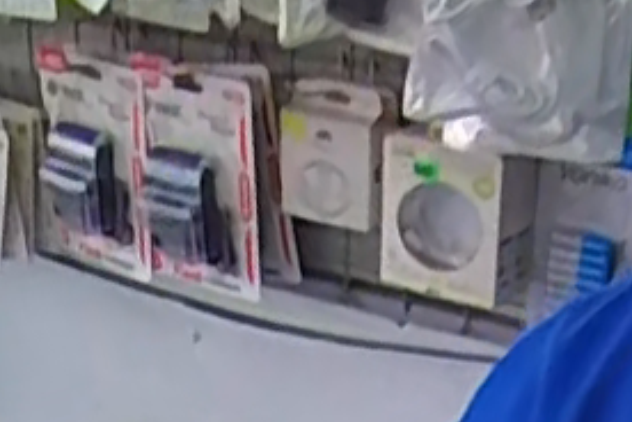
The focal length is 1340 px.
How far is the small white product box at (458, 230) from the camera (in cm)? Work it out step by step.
Endpoints: (386, 135), (519, 305)
True span ≈ 15.5 cm
Span in pixels = √((519 - 386)² + (305 - 135)²) = 216 px
Depth = focal length · true span / span in pixels = 1340 · 15.5 / 216 = 96.2 cm
